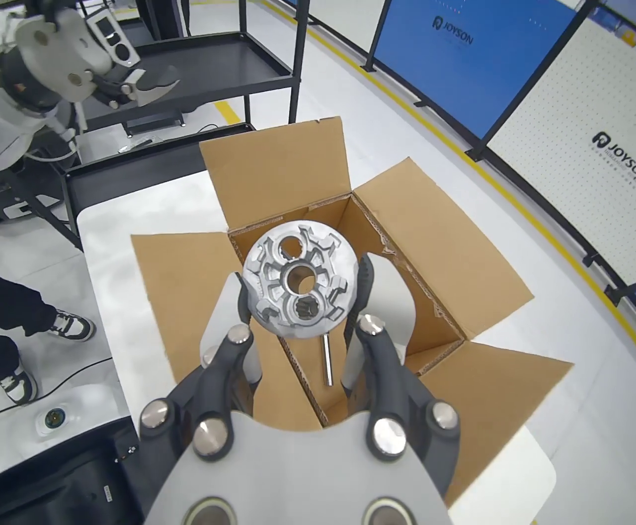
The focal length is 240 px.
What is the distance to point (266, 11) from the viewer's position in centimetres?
263.2

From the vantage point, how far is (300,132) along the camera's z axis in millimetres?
355

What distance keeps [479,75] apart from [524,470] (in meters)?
2.345

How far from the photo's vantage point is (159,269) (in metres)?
0.263

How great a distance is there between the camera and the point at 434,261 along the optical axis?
36.5cm

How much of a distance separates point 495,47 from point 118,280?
2480mm

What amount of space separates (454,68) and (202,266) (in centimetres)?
247.2

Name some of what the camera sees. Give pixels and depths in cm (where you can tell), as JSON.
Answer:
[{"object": "thin metal rod", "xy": [326, 359], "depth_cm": 42.4}, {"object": "round silver metal disc", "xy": [299, 282]}]

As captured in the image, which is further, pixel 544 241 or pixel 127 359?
pixel 544 241

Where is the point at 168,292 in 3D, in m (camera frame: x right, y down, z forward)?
(-0.154, 0.030, 0.255)

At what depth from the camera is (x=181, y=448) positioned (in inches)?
2.46

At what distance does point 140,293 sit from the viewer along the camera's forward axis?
448 millimetres

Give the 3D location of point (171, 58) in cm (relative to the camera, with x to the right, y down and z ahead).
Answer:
(-42.1, -61.6, 66.7)

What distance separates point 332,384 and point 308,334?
342 mm

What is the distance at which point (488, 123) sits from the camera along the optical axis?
69.31 inches

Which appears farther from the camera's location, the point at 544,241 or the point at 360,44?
the point at 360,44

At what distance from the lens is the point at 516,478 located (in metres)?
0.386

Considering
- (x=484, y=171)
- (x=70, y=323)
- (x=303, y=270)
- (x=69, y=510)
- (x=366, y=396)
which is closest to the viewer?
(x=366, y=396)
